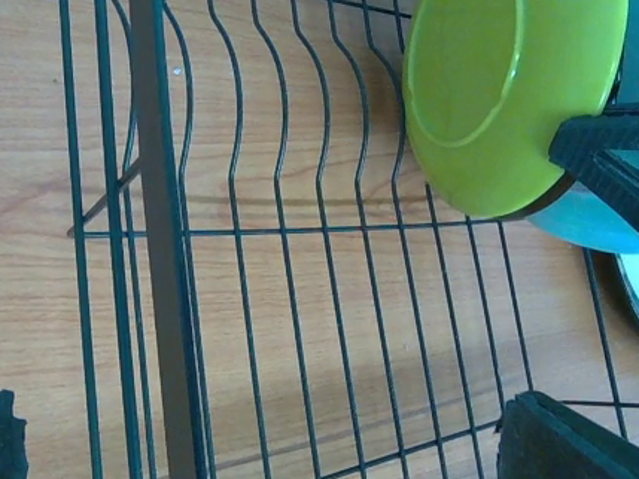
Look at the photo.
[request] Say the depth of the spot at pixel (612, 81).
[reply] 21.2 cm
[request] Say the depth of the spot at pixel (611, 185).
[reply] 21.8 cm
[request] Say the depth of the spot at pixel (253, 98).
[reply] 31.0 cm
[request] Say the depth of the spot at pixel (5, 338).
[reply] 22.0 cm
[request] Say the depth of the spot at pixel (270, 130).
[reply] 31.4 cm
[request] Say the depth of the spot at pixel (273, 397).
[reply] 28.7 cm
